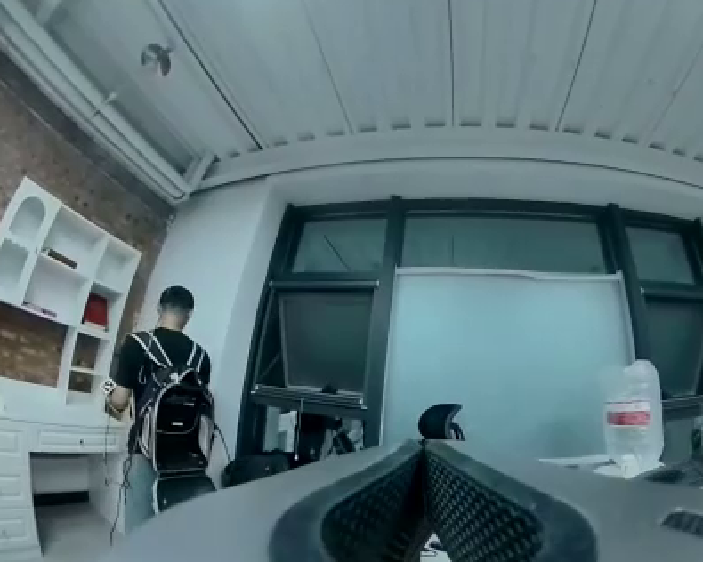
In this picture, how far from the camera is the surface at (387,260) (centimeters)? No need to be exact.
About 180 cm

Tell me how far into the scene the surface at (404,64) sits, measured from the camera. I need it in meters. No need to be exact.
About 1.36 m

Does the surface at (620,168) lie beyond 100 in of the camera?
No

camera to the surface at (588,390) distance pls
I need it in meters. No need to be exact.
About 1.11 m

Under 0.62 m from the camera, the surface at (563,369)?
No

